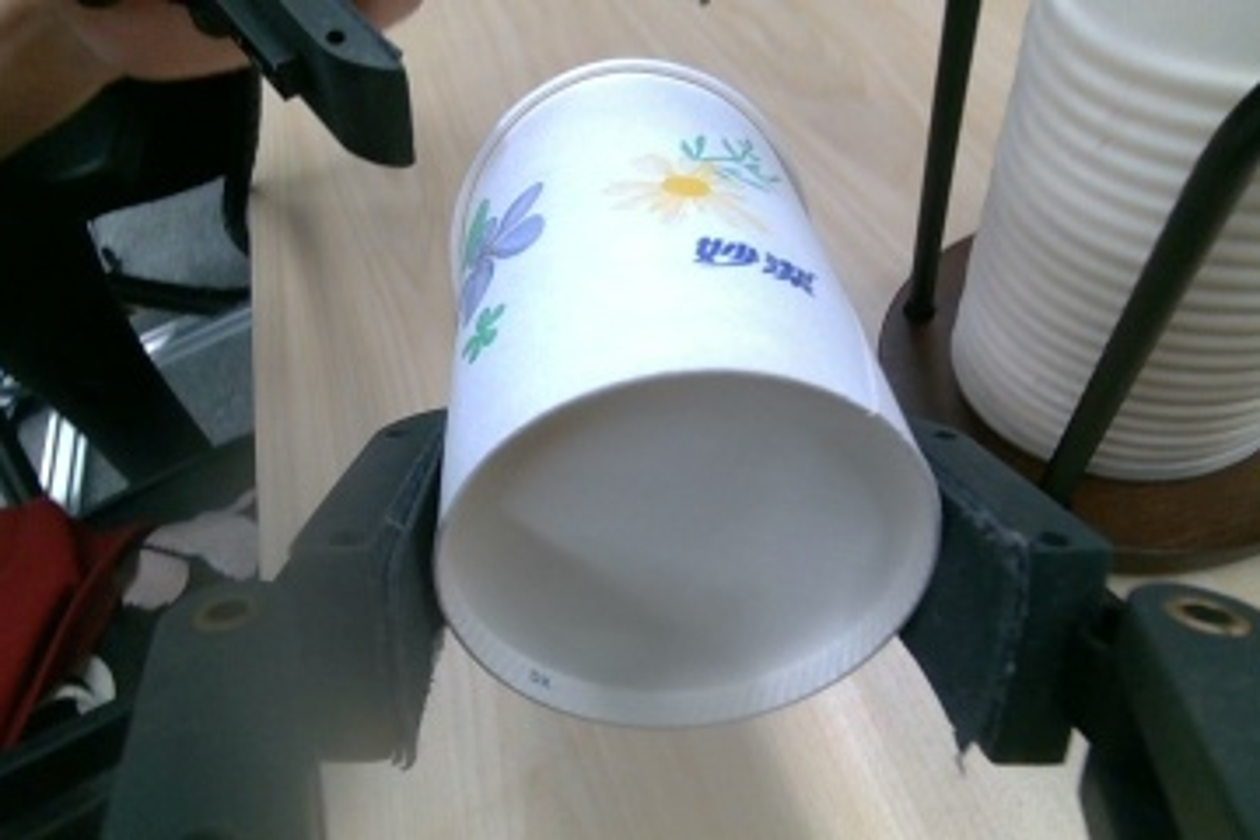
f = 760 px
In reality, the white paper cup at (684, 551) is 1.6 inches wide.
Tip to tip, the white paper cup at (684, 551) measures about 3.3 inches.
